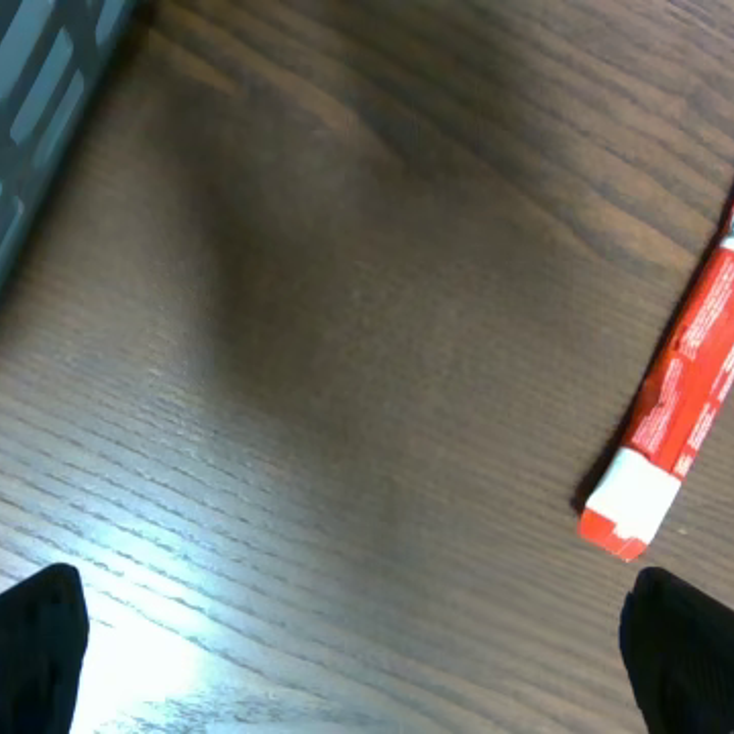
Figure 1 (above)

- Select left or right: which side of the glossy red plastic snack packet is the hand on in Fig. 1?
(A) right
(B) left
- B
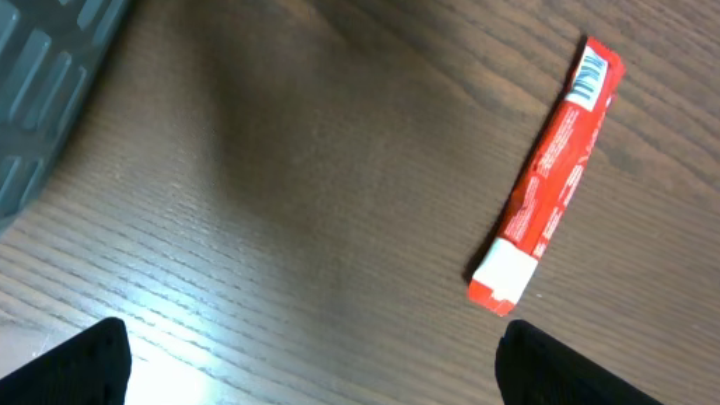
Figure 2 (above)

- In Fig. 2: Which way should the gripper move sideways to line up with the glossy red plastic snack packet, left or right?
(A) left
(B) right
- B
